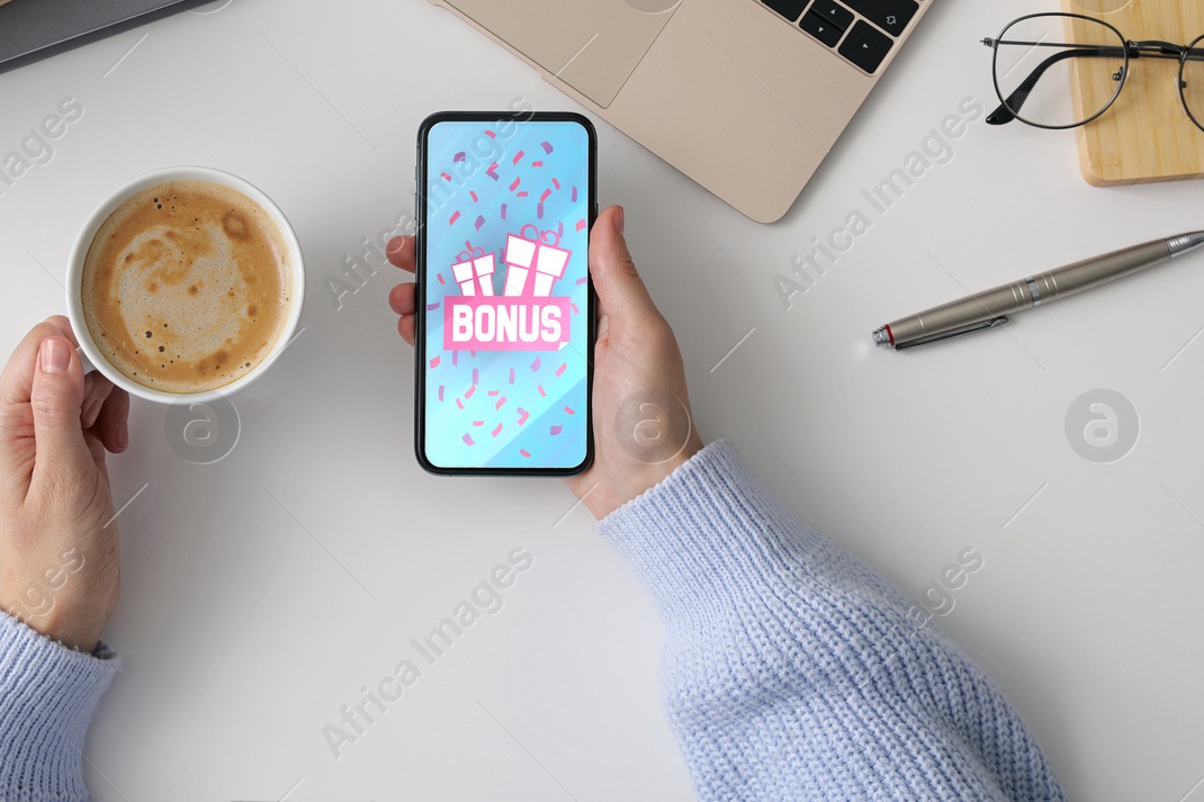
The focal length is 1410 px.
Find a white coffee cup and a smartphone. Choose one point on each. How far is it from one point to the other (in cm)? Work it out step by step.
White coffee cup: pixel (84, 253), depth ≈ 53.5 cm
Smartphone: pixel (505, 295), depth ≈ 57.2 cm
Offset in the image plane ≈ 16.3 cm
Depth offset = 57.2 − 53.5 = 3.7 cm
Distance = √(offset in the image plane² + depth offset²) = √(16.3² + 3.7²) = 16.7 cm
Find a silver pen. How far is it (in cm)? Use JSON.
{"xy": [1031, 294], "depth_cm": 59.2}
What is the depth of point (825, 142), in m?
0.594
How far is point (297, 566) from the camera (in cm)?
58.8
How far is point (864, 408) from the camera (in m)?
0.598
